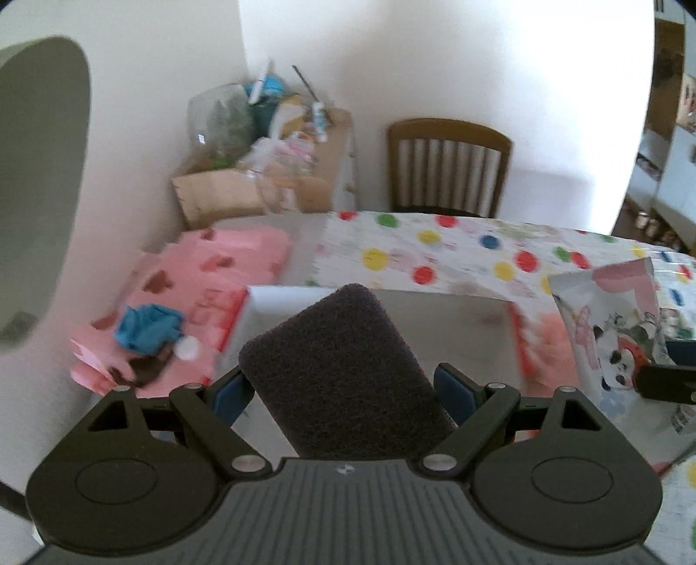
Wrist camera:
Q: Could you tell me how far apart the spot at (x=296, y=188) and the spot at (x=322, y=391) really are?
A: Approximately 0.528 m.
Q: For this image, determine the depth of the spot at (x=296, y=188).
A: Approximately 0.590 m.
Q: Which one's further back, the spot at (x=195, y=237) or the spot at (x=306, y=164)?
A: The spot at (x=306, y=164).
